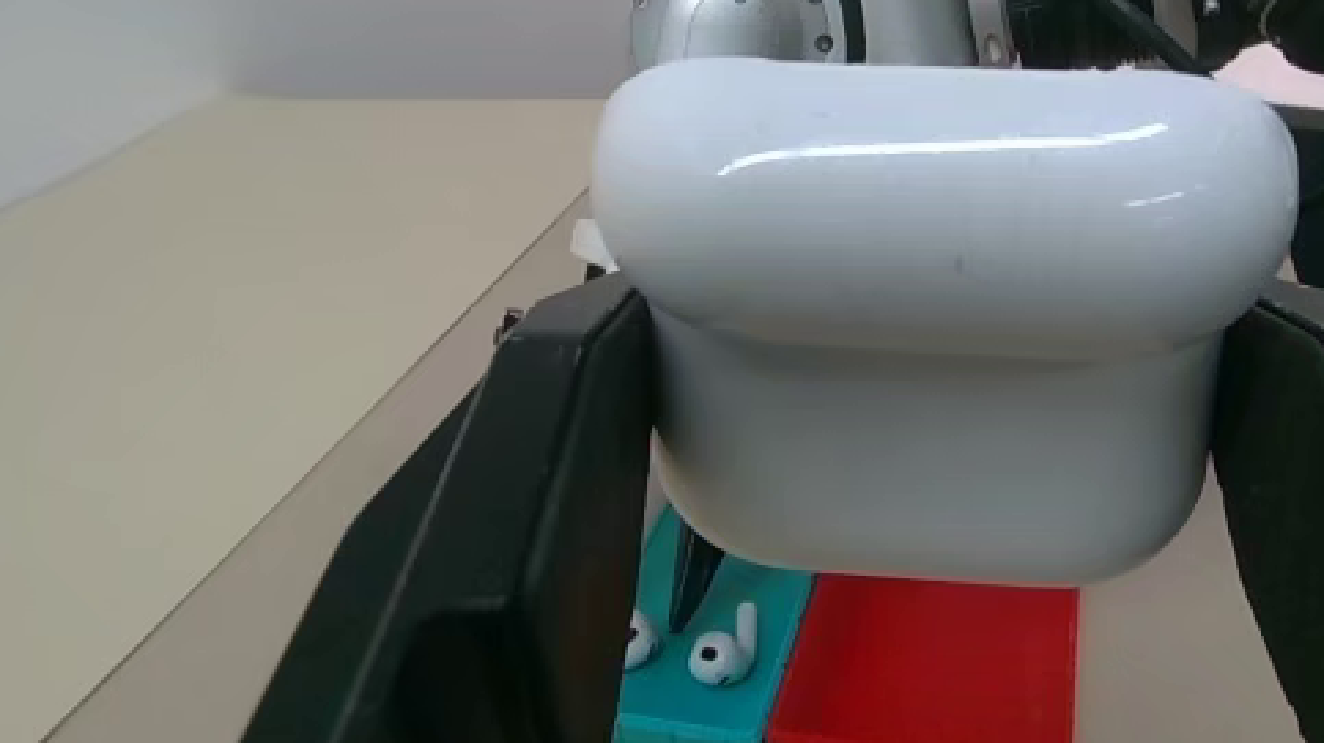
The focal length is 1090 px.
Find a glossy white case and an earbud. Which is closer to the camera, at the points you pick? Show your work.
Glossy white case: at (941, 289), depth ≈ 7.9 cm
Earbud: at (722, 659), depth ≈ 30.3 cm
Depths: 7.9 < 30.3
Closer to the camera: glossy white case
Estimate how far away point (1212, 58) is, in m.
0.297
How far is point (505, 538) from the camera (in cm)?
6.3
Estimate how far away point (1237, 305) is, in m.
0.080
